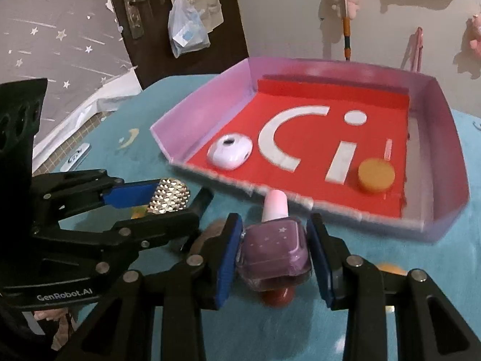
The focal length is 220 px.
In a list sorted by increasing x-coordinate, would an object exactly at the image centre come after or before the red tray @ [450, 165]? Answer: before
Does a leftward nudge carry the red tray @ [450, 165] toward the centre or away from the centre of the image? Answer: toward the centre
